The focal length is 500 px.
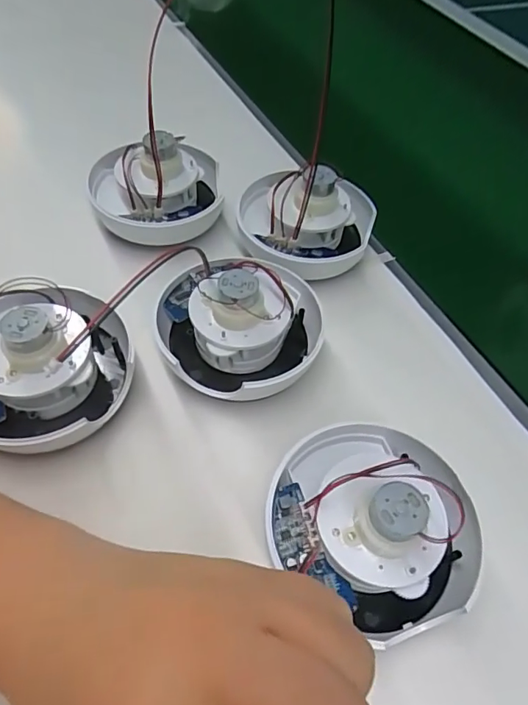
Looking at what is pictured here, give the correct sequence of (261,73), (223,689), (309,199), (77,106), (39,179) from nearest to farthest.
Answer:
1. (223,689)
2. (309,199)
3. (77,106)
4. (261,73)
5. (39,179)

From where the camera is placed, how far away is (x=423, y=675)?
25.6 centimetres

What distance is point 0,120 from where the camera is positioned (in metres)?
1.174

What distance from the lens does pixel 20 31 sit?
0.941 m

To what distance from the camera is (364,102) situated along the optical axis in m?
0.892

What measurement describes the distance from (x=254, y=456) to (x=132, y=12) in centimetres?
63.3

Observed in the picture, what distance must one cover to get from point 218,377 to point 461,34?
2.265 ft

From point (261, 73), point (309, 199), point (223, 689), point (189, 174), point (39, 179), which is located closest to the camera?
point (223, 689)

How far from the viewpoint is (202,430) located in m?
0.315

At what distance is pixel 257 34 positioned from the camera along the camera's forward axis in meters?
1.053

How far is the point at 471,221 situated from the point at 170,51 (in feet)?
1.994

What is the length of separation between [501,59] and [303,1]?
40.3cm

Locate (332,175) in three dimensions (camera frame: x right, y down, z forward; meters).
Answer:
(0.049, -0.127, 0.361)

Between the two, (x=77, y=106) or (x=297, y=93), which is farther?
(x=297, y=93)

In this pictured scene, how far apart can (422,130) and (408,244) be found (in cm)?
23.5

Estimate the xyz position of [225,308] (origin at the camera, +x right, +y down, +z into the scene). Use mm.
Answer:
(-23, -26, 296)

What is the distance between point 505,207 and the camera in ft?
2.844

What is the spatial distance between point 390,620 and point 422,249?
91.3 centimetres

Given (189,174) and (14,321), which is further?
(189,174)

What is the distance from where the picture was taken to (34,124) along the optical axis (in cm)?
115.8

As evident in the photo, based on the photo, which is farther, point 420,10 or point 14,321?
point 420,10

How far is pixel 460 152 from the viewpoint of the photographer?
0.896m

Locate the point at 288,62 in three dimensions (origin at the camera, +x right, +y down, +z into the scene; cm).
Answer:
(5.6, -65.4, 113.1)
